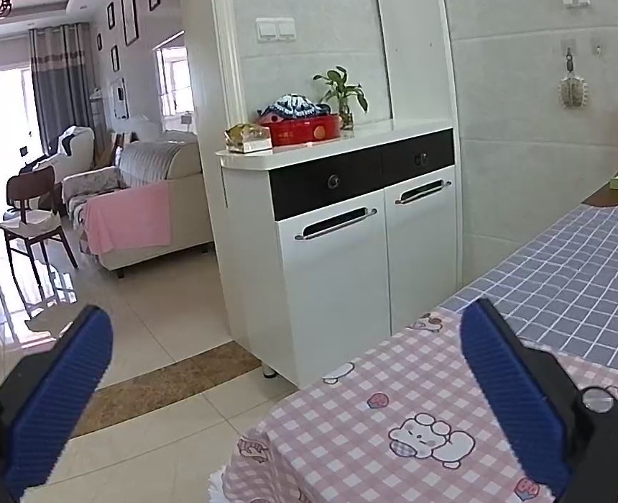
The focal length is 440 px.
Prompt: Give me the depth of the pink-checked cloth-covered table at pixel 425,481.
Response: 0.34 m

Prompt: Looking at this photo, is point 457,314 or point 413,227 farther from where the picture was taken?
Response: point 413,227

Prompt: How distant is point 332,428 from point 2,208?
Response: 5.95 m

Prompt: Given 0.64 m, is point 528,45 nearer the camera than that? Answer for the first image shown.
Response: no

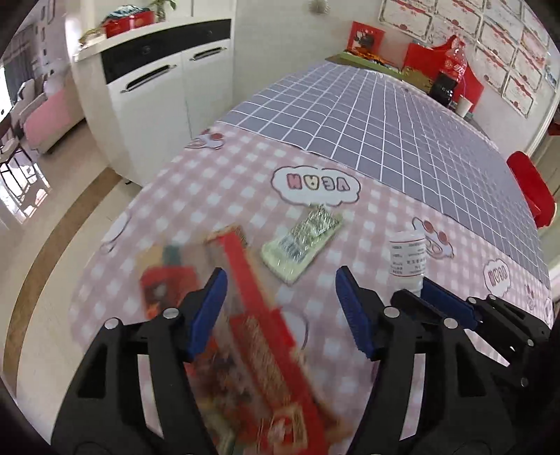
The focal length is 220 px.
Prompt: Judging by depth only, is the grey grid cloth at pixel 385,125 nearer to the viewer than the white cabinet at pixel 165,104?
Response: yes

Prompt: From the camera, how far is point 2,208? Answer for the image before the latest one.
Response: 4.76 m

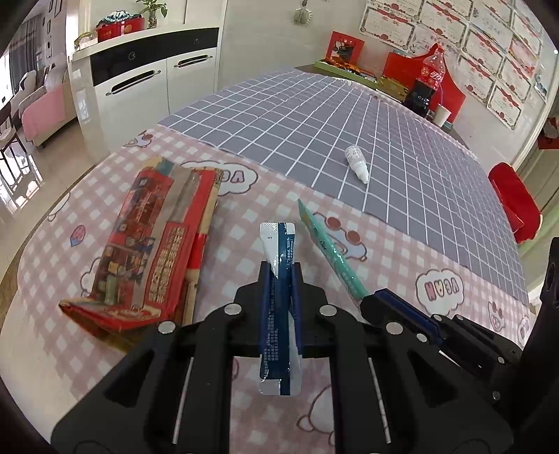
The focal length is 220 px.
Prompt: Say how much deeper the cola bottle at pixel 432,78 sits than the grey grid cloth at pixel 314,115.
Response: 0.17 m

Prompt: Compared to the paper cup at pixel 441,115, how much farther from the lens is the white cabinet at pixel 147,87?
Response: 0.12 m

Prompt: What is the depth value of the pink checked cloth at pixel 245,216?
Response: 0.21 m

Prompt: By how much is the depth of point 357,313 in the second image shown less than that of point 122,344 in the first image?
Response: 1.89 m

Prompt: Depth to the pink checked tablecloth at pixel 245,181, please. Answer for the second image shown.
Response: 0.21 m

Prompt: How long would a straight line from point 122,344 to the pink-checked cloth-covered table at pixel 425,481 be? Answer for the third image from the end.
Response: 1.92 m

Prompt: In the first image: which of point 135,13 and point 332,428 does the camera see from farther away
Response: point 135,13

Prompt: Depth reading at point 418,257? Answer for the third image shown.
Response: 0.21 m

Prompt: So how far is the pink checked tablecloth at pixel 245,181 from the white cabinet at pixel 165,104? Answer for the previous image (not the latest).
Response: 0.97 m

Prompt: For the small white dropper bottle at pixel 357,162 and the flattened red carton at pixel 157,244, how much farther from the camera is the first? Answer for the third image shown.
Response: 0.13 m

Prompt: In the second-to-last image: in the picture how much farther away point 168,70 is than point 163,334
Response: 0.68 m

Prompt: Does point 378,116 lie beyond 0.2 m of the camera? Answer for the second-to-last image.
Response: yes

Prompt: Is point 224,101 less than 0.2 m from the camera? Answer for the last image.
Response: no

